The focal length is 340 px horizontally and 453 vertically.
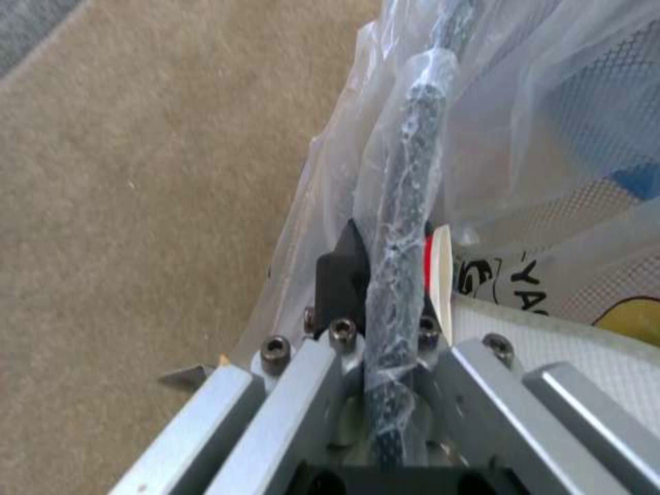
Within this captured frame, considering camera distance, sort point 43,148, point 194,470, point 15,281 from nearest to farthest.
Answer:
point 194,470 < point 15,281 < point 43,148

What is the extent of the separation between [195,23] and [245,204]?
206 mm

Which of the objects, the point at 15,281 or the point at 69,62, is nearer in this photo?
the point at 15,281

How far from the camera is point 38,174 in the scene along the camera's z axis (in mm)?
336

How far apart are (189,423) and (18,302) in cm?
34.4

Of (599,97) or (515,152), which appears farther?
(515,152)

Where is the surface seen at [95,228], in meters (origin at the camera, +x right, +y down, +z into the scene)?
(-0.240, -0.016, 0.340)

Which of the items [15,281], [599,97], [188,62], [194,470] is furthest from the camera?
[188,62]

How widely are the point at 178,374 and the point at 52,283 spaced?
0.134 m

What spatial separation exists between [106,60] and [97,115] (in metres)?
0.059

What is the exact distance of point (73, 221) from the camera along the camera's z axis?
336 millimetres

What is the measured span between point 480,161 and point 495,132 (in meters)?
0.021

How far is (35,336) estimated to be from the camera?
0.302m

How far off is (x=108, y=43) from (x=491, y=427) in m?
0.490

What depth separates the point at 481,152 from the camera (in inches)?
8.57

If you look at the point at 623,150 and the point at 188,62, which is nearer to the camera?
the point at 623,150

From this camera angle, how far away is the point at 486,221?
253mm

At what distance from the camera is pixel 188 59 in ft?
1.392

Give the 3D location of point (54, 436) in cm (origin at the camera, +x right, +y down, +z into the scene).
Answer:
(-24.1, 12.3, 29.0)

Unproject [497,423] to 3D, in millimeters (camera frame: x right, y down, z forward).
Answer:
(37, 29, 74)

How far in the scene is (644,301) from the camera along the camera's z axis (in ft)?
0.620

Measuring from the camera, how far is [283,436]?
2.76 inches

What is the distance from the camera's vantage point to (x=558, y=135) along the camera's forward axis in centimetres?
19.4
